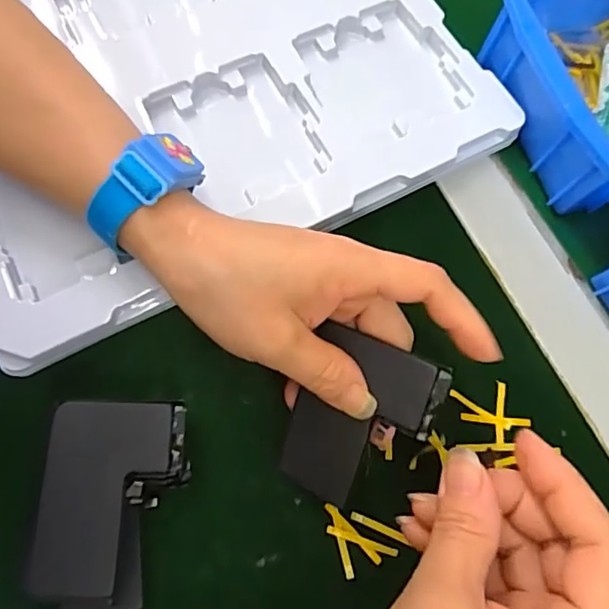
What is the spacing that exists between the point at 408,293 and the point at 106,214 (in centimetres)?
13.3

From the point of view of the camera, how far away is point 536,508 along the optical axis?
211 millimetres

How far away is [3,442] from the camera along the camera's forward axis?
24.8 cm

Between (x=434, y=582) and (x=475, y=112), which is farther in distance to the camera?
(x=475, y=112)

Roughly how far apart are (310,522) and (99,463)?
0.332 feet

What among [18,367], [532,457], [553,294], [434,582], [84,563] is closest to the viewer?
[434,582]

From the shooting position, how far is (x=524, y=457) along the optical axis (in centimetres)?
20.8

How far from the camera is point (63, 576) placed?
22.7cm

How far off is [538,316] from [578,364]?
3.1 centimetres

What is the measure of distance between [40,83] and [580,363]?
12.16 inches

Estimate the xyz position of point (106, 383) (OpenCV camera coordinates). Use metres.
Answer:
(-0.099, 0.038, 0.263)

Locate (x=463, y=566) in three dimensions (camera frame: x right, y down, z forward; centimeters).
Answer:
(5.0, 8.3, 18.8)

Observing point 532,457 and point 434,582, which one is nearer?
point 434,582

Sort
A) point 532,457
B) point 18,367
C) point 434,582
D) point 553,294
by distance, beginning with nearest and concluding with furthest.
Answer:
point 434,582 → point 532,457 → point 18,367 → point 553,294

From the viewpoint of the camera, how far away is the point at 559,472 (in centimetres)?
20.0

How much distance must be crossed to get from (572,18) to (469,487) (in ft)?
1.001

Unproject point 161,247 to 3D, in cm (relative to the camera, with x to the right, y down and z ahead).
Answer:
(-6.0, -2.4, 21.7)

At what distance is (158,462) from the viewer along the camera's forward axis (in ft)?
0.802

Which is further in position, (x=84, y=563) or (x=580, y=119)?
(x=580, y=119)

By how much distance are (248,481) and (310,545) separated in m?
0.040

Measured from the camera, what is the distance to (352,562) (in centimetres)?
26.2

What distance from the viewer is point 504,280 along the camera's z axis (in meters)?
0.310

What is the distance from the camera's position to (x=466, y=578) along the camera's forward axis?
0.186 metres
